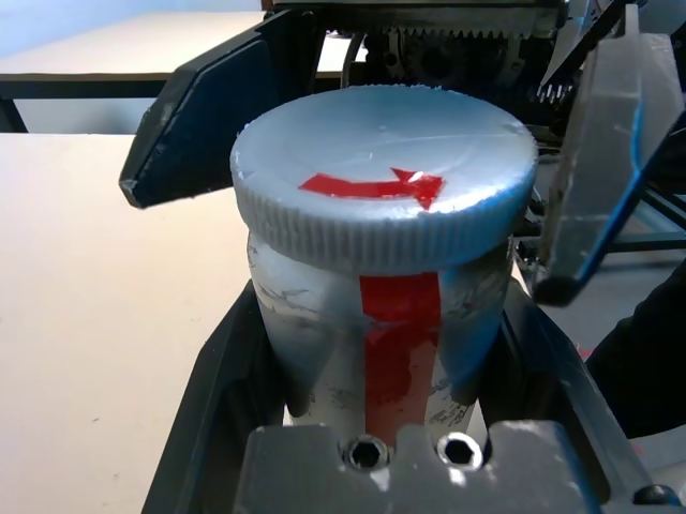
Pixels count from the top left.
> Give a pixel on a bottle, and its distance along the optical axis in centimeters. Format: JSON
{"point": [403, 376], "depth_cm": 8.3}
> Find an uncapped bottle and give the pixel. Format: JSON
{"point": null}
